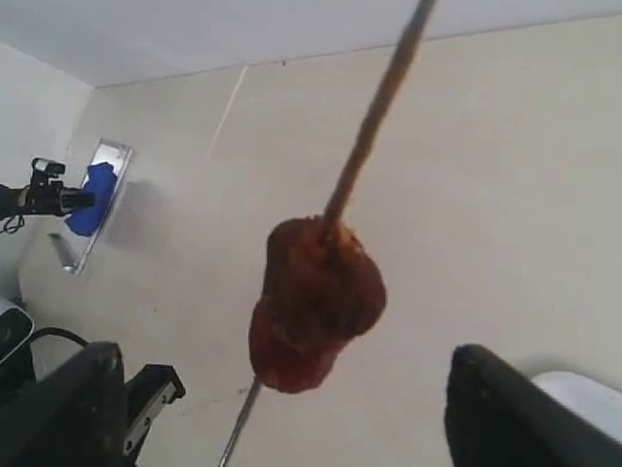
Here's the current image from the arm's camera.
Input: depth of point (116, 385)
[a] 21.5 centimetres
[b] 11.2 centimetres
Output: [b]
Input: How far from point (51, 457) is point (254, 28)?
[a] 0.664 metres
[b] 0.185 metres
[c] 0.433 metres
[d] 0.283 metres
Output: [a]
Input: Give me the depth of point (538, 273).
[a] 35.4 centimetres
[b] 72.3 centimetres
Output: [a]
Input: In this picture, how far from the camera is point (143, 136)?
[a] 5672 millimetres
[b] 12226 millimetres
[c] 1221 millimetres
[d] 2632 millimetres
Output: [c]
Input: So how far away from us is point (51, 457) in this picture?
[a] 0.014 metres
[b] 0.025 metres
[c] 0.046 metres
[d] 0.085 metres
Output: [d]
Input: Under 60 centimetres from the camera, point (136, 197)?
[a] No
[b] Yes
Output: [a]
